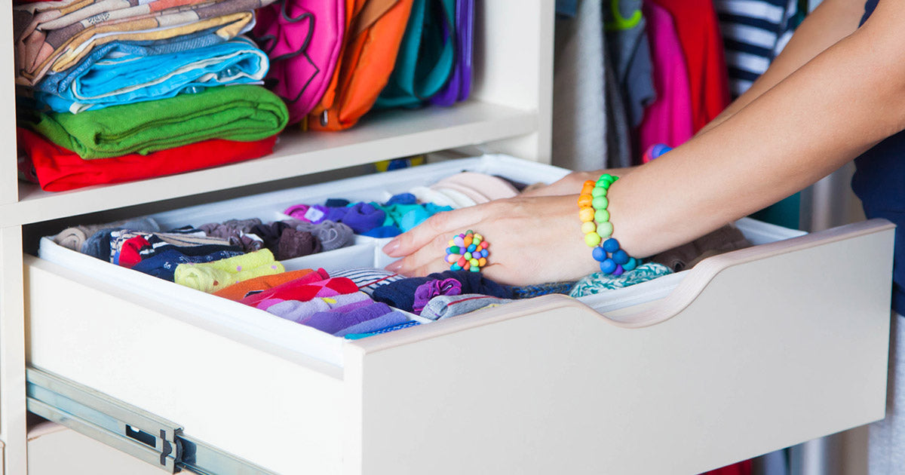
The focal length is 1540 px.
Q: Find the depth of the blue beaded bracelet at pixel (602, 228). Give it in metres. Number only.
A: 1.141
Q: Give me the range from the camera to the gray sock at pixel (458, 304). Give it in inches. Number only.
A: 40.8
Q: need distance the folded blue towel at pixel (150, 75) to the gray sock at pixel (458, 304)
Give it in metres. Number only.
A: 0.333
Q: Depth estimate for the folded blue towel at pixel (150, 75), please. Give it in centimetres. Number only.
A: 119.6
